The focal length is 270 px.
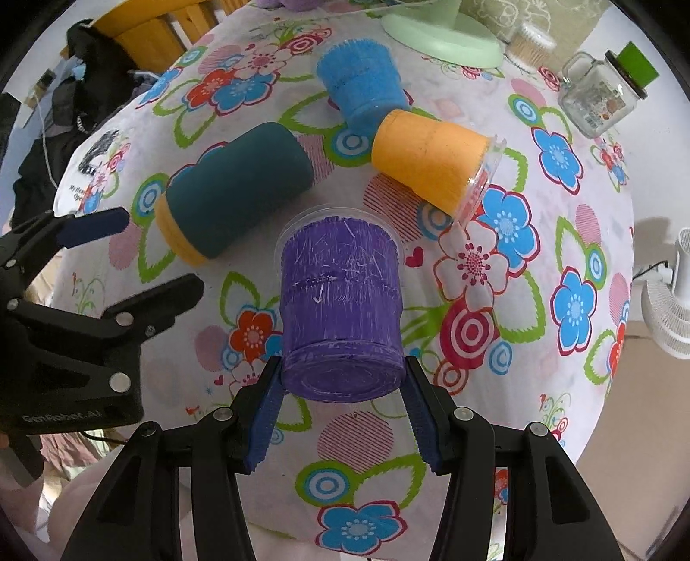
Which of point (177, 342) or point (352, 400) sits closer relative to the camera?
point (352, 400)

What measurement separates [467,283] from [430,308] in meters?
0.037

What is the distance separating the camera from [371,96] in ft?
0.509

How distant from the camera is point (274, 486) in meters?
0.188

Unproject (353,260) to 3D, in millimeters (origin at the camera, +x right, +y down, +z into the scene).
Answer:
(5, -15, 115)

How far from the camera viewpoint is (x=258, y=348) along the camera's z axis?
0.196m

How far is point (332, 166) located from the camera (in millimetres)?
203

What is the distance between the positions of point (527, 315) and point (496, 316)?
3.6 cm

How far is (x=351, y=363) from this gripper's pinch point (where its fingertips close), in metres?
0.037

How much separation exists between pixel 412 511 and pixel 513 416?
5.10 inches

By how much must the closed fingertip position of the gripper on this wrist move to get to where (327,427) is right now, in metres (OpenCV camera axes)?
(-0.014, 0.068, 0.061)

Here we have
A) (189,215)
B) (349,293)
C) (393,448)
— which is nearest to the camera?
(349,293)

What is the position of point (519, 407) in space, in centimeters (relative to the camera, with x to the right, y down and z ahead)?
(16.1, 10.2, 18.6)

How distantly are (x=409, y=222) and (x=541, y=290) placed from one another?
139mm

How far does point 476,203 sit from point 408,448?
0.211 m

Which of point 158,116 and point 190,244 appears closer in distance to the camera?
point 190,244

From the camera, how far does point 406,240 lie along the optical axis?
0.198 meters

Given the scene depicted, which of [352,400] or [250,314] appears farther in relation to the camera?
[250,314]

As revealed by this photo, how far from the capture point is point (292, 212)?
0.661 ft

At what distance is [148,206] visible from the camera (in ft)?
0.678

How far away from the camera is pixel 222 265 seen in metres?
0.200

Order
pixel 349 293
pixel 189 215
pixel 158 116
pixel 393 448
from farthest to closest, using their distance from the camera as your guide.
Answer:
pixel 158 116, pixel 393 448, pixel 189 215, pixel 349 293

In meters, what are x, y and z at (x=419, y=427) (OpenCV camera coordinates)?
(0.027, 0.047, 0.082)

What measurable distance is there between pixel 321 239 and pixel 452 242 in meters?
0.124

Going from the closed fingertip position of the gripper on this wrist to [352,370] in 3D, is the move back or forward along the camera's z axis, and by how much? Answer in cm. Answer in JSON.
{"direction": "back", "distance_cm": 3.0}

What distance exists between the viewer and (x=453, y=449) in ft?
0.204

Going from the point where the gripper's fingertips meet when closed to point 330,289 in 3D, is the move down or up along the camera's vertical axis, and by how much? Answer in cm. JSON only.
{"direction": "up", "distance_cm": 3.9}
